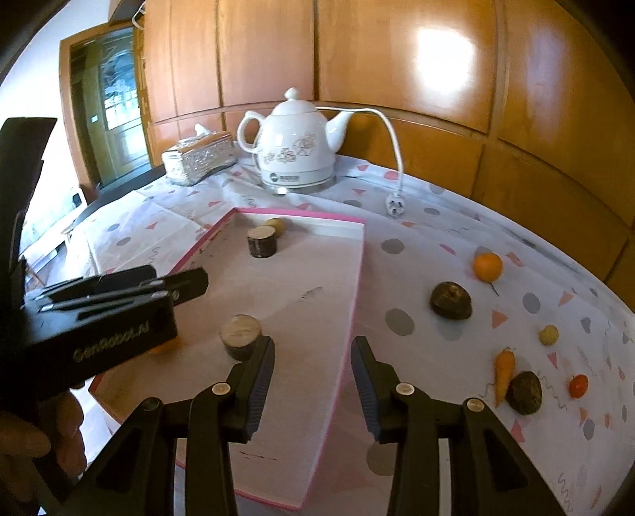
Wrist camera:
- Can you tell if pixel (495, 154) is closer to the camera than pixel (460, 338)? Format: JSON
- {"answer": false}
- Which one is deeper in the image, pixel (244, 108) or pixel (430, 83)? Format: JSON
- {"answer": "pixel (244, 108)"}
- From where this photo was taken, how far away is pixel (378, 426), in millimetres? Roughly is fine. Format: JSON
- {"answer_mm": 65}
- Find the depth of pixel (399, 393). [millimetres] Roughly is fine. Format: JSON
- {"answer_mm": 73}
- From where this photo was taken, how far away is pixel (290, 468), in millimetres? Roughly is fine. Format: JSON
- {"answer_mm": 123}
